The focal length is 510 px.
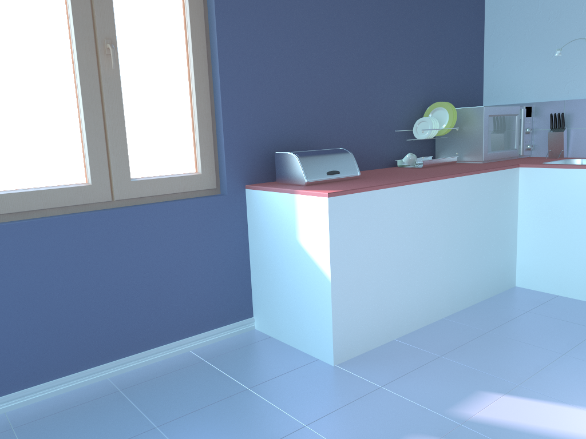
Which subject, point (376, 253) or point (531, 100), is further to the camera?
point (531, 100)

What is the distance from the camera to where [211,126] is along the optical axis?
241 centimetres

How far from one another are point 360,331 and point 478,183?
3.59ft

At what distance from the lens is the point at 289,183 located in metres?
2.43

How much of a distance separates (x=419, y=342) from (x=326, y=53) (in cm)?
158

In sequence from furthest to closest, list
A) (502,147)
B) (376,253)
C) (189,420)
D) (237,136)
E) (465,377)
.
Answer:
(502,147) → (237,136) → (376,253) → (465,377) → (189,420)

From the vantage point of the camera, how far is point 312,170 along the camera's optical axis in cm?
237

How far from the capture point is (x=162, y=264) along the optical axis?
89.7 inches

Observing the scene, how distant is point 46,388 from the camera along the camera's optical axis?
2.01 meters

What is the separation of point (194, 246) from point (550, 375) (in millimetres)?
1602

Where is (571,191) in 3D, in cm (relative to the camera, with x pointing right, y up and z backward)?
(153, 16, -279)

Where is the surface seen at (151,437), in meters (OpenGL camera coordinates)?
(-0.48, -0.74, -1.72)

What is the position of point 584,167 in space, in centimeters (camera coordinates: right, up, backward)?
(156, 28, -272)

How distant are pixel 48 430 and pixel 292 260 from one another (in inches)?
45.1

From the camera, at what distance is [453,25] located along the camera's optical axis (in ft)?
11.3

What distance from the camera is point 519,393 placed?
6.21 ft

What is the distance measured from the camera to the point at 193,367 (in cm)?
223

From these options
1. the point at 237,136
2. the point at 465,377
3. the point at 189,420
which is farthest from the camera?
the point at 237,136

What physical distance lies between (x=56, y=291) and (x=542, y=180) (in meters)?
2.58

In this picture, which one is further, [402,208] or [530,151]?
[530,151]

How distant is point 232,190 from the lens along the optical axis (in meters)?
2.47

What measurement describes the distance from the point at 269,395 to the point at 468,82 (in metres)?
2.70

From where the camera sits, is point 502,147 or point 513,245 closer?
point 513,245
